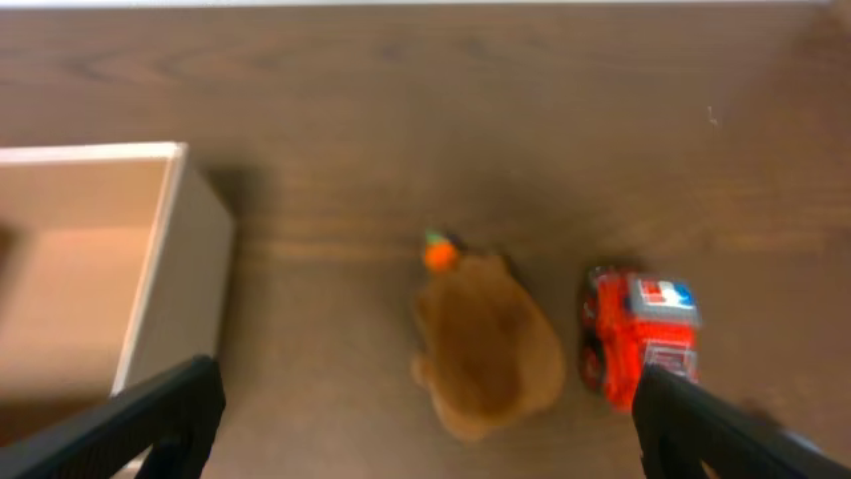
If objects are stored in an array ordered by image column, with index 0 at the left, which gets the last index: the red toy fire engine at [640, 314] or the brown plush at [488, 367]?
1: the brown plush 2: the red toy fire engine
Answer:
2
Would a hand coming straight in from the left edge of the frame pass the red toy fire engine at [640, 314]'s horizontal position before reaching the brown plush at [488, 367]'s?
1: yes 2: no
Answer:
2
